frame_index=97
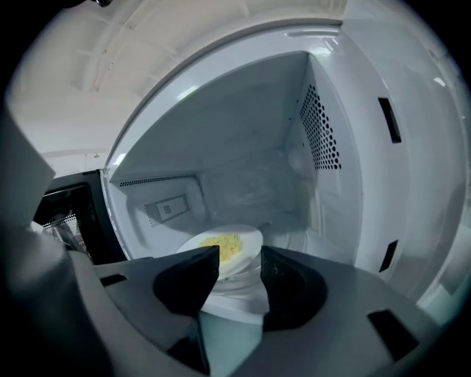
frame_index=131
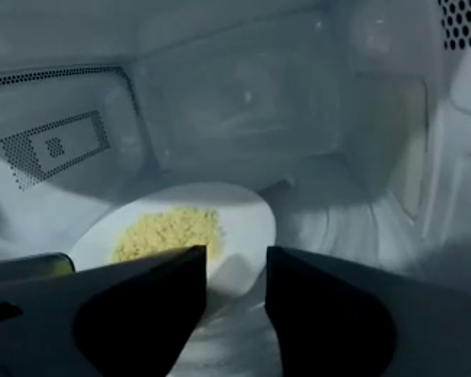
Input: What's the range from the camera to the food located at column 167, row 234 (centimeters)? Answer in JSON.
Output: {"estimate_cm": 16.4}
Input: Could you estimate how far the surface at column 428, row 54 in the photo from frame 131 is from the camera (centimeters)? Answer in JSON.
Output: {"estimate_cm": 5.3}
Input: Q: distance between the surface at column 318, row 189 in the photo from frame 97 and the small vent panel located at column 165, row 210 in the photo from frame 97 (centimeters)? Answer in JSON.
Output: {"estimate_cm": 31.2}
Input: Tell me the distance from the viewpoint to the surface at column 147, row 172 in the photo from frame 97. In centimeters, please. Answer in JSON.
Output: {"estimate_cm": 17.1}
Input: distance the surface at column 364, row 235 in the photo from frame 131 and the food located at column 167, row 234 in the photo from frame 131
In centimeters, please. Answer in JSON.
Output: {"estimate_cm": 13.7}
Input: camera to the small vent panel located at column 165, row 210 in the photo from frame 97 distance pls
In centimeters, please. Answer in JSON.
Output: {"estimate_cm": 25.6}
